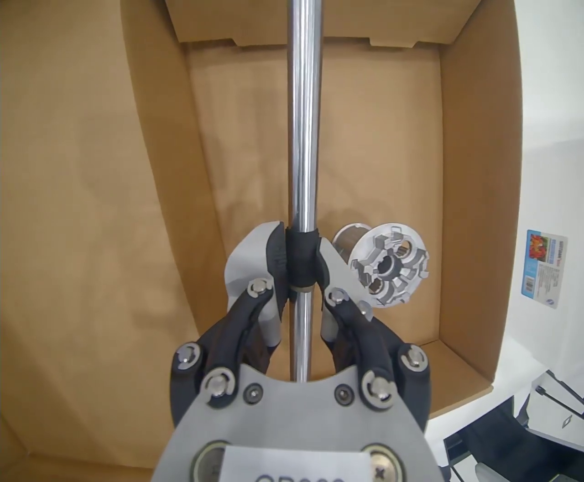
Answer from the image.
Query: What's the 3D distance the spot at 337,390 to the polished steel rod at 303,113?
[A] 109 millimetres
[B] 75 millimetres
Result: A
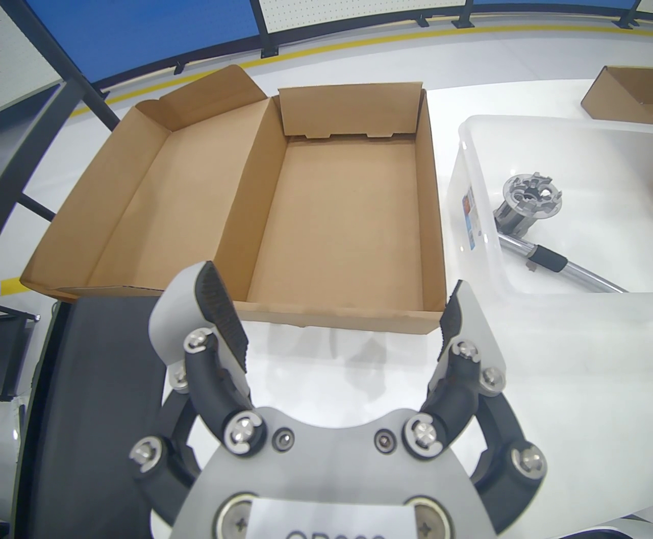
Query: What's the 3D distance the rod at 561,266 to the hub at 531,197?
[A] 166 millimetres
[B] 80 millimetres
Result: B
